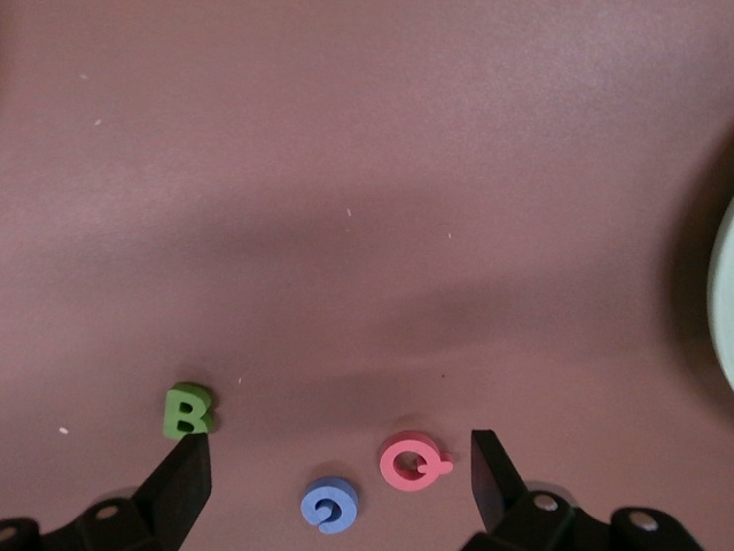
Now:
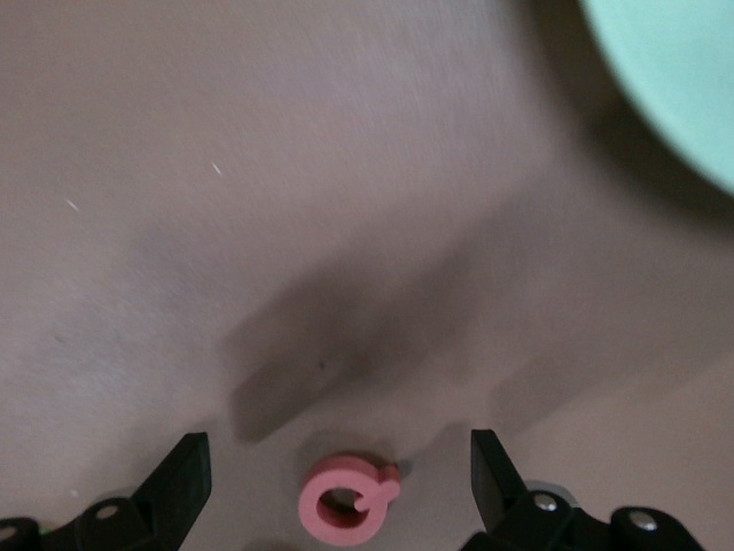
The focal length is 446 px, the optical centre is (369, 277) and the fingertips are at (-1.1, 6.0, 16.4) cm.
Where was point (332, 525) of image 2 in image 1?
[400, 476]
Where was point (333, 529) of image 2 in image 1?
[401, 479]
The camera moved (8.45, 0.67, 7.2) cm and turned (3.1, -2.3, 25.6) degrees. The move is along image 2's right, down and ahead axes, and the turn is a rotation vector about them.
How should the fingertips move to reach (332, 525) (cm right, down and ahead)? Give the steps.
In image 1: (400, 476)
Lens distortion: small
With the camera's turn undone = (400, 476) rotated by (-3.1, 2.3, -25.6) degrees = (510, 468)
Parallax in x = 510 - 332 = 178 px
Pixels from centre = 510 - 369 = 141 px
Depth = (focal length × move right - pixels from centre × move ahead) / parallax = (446 × 8.45 - 141 × 7.2) / 178 = (3768.7 - 1015.2) / 178 = 2753.5 / 178 = 15.5 cm
Right of the camera = (x - centre x) × depth / focal length = (332 - 369) × 15.5 / 446 = -1.3 cm
Down from the camera = (y - centre y) × depth / focal length = (525 - 277) × 15.5 / 446 = 8.6 cm
Offset = (right, down, depth) - fingertips = (-1.3, 8.6, 15.5) - (-1.1, 6.0, 16.4) = (-0.2, 2.6, -0.9) cm
Between the fingers? no
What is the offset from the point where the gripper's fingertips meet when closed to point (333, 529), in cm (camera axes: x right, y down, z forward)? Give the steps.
In image 1: (401, 479)
Lens distortion: small
With the camera's turn undone = (401, 479) rotated by (-3.1, 2.3, -25.6) degrees = (512, 471)
Parallax in x = 512 - 333 = 179 px
Pixels from centre = 512 - 369 = 143 px
Depth = (focal length × move right - pixels from centre × move ahead) / parallax = (446 × 8.45 - 143 × 7.2) / 179 = (3768.7 - 1029.6) / 179 = 2739.1 / 179 = 15.3 cm
Right of the camera ≈ -1.3 cm
Down from the camera ≈ 8.8 cm
Offset = (right, down, depth) - fingertips = (-1.3, 8.8, 15.3) - (-1.1, 6.0, 16.4) = (-0.2, 2.8, -1.1) cm
Between the fingers? no
